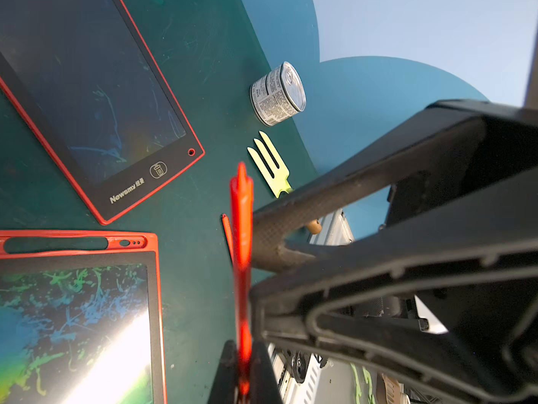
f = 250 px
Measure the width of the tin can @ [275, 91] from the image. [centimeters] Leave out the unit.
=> 8.6
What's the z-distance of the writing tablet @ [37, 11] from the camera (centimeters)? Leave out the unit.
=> 19.1
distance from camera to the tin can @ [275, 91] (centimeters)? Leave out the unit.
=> 37.5
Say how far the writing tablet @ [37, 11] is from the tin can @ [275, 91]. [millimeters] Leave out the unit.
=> 274
